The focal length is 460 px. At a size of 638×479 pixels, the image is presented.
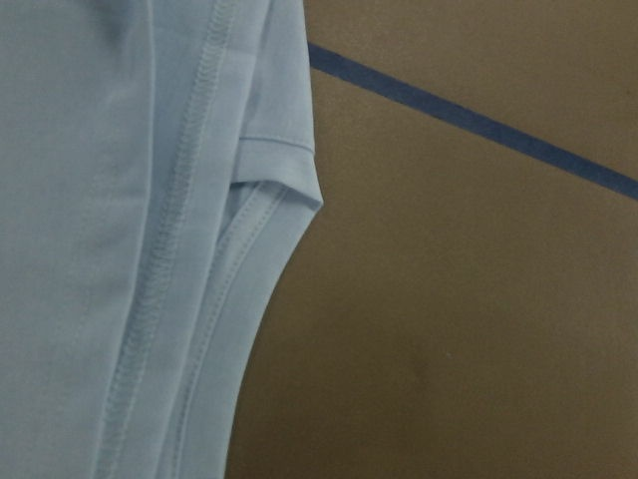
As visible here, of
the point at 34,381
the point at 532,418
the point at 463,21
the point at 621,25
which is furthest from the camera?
the point at 621,25

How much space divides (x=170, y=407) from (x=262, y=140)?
98mm

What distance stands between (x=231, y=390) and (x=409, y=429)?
6.9 cm

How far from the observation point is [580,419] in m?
0.199

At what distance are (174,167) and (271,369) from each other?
0.258 ft

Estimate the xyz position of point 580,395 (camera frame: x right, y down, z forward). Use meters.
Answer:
(0.114, 0.069, 0.201)

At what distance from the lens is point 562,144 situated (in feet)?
0.724

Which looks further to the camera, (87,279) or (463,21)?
(463,21)

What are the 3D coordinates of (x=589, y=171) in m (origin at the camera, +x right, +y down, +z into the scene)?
(0.131, -0.032, 0.223)

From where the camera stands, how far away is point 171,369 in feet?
0.490

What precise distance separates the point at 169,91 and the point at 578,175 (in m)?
0.188

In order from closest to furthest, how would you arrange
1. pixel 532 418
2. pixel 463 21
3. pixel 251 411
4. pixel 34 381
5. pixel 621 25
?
pixel 34 381, pixel 251 411, pixel 532 418, pixel 463 21, pixel 621 25

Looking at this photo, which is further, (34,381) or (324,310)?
(324,310)

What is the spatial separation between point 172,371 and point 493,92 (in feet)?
0.592

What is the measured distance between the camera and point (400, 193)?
18.9cm

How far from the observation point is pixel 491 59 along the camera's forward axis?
215 millimetres

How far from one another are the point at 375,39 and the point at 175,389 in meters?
0.158

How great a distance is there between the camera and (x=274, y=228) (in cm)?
17.0

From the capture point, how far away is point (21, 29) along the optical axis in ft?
0.500

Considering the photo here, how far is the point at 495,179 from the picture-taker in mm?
205

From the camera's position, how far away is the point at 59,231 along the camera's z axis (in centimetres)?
14.6

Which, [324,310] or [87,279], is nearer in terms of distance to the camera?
[87,279]

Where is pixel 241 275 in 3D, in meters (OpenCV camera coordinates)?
(-0.028, 0.013, 0.163)
